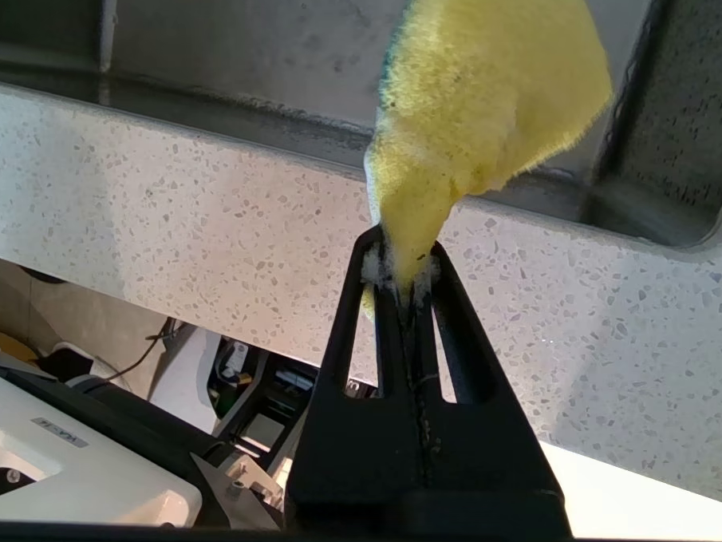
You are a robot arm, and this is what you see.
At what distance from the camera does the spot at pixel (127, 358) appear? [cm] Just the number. 141.3
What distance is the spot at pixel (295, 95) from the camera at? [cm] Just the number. 43.7
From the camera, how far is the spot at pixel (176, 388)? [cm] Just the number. 108.6
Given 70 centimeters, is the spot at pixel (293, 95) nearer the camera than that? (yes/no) yes
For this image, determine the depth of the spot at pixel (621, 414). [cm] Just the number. 23.4
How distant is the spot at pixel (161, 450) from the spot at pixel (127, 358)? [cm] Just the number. 116.7
